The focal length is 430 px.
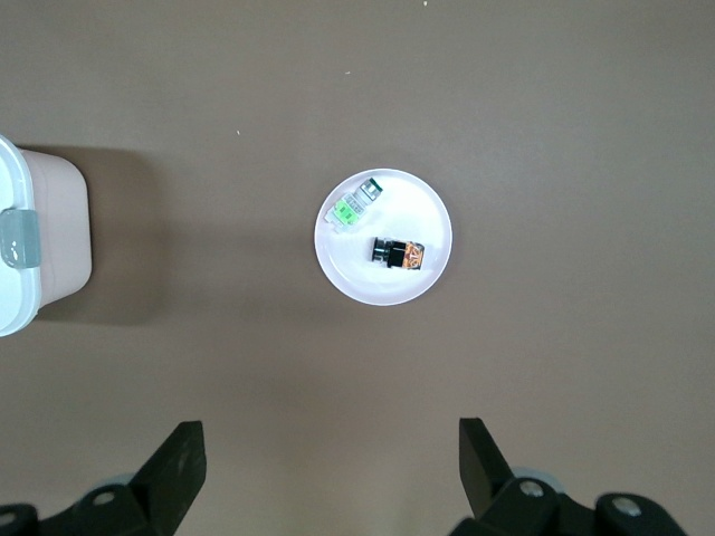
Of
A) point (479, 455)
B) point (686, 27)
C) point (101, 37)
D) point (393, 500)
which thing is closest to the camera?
point (479, 455)

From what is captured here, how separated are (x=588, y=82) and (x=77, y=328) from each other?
79.9 centimetres

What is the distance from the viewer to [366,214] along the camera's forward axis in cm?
59.1

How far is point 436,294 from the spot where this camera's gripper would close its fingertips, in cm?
45.8

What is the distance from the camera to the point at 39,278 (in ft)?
1.627

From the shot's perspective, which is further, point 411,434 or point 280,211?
point 411,434

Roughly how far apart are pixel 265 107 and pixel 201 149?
0.346 ft

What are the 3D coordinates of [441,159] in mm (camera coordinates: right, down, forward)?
(109, -147, 575)

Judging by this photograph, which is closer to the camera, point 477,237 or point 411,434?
point 477,237

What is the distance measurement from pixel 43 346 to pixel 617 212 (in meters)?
0.859

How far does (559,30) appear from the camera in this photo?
53.8 cm

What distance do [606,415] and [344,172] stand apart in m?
0.510

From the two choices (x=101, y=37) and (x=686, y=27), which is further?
(x=101, y=37)

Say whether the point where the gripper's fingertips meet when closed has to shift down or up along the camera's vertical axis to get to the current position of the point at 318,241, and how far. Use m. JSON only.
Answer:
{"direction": "up", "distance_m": 0.098}

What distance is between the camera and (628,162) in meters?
0.558

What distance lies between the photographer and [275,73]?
57.0 centimetres

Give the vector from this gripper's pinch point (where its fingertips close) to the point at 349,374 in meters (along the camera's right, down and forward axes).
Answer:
(-0.005, 0.094, 0.471)

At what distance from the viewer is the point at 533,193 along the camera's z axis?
57.4 centimetres

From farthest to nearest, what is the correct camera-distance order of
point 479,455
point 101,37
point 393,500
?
point 393,500
point 101,37
point 479,455

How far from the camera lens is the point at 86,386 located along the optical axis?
26.29 inches

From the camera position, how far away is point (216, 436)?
2.185ft

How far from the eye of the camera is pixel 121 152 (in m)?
0.601

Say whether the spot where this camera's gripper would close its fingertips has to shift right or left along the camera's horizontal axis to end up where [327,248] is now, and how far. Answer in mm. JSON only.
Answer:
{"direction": "left", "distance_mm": 34}

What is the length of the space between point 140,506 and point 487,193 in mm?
546

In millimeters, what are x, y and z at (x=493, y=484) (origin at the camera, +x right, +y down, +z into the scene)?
(35, 56, 113)

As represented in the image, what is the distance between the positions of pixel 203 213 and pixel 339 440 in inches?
15.33

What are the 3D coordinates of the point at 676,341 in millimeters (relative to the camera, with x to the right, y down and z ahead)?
(438, 99, 593)
